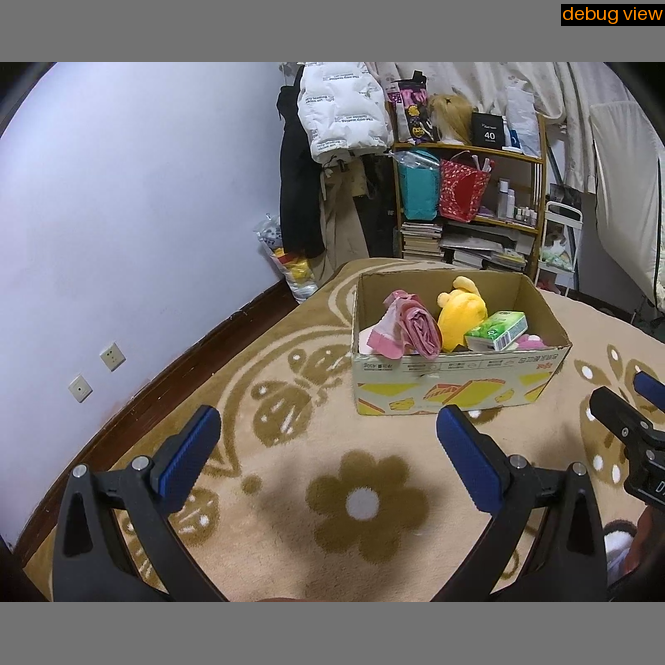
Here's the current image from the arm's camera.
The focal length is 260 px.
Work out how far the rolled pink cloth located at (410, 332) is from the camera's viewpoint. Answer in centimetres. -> 19.2
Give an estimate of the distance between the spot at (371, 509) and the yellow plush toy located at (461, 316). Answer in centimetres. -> 24.5
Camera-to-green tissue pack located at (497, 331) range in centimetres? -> 25.3
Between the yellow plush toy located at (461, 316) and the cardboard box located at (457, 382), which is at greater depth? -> yellow plush toy
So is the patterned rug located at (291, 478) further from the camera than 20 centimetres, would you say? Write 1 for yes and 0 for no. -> 1
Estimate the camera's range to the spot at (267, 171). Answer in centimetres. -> 107.7
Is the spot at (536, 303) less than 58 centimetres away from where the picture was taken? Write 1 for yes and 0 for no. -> 1
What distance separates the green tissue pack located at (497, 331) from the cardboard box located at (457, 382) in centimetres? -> 8.7
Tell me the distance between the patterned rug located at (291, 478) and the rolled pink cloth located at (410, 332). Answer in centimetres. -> 19.2
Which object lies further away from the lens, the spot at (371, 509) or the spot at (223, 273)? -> spot at (223, 273)
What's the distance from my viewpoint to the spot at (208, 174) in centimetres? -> 85.7
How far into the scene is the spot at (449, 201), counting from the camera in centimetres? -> 87.9
